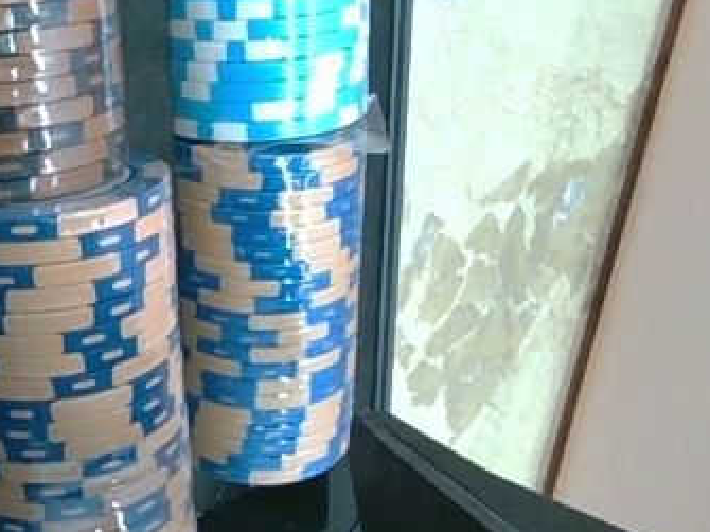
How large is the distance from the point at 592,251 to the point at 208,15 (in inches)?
9.76

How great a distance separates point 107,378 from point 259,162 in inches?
1.80

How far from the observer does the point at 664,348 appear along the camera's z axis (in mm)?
350

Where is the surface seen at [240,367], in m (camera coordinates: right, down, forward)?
(-0.021, 0.018, 0.169)

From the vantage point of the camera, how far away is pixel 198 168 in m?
0.155

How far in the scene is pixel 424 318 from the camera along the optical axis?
0.308 meters

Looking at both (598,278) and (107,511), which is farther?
(598,278)

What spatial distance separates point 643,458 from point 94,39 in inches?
11.40

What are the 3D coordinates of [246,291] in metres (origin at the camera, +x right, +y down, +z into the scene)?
(-0.019, 0.004, 0.163)

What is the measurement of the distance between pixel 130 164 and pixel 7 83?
3.0cm

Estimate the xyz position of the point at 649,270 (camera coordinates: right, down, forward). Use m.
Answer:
(0.101, 0.001, 0.354)

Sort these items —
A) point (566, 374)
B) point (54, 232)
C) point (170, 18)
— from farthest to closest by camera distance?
point (566, 374)
point (170, 18)
point (54, 232)

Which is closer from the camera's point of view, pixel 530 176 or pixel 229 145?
pixel 229 145

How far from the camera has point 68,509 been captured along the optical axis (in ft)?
0.437

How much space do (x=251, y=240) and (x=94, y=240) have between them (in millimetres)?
41

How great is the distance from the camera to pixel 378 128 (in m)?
0.167

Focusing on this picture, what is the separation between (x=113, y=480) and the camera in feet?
0.442

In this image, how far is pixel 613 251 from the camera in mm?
375

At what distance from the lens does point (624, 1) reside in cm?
32.6

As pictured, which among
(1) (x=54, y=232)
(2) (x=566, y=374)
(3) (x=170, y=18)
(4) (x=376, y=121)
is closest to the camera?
(1) (x=54, y=232)

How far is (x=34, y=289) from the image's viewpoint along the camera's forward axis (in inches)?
4.70

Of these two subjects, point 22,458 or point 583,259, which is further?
point 583,259

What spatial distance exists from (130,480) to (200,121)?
58 mm
